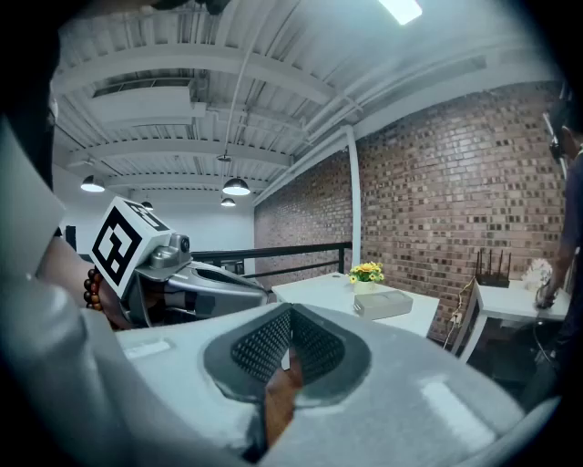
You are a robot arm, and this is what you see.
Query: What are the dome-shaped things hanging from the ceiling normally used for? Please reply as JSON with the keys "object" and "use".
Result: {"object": "pendant lamps", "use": "lighting a room"}
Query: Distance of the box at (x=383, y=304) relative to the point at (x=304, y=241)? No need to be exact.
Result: 2.2m.
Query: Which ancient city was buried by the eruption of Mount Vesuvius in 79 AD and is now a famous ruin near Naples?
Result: Pompeii was buried by the eruption of Mount Vesuvius in 79 AD.
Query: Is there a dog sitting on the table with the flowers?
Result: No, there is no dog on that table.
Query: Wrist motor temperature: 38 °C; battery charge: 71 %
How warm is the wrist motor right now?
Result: The wrist motor is at 38 °C.
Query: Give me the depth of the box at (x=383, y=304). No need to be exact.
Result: 0.5m.
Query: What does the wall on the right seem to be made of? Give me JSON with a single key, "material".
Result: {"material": "brick"}
